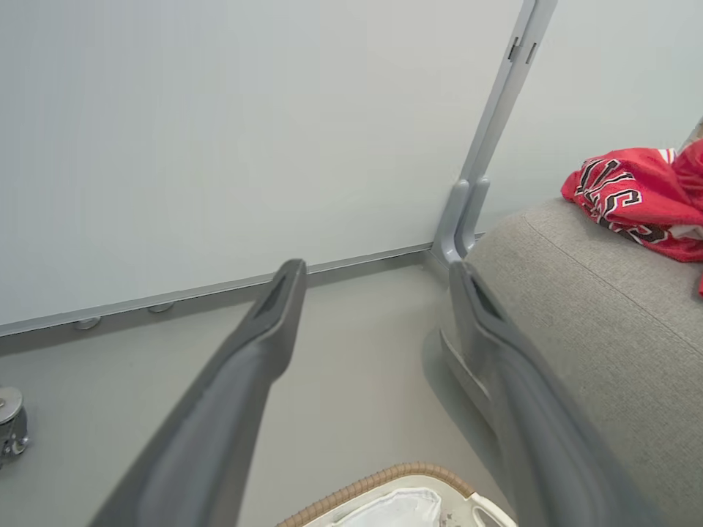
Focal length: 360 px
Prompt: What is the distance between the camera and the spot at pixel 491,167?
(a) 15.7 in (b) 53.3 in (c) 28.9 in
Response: c

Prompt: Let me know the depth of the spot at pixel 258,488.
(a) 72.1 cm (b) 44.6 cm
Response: b

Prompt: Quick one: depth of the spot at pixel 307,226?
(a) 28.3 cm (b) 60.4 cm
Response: b

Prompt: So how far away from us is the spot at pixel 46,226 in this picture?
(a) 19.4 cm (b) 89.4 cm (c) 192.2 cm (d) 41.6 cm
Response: d

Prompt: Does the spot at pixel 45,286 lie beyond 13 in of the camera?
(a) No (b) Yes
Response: b

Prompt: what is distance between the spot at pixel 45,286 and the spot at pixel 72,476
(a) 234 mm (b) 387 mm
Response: a

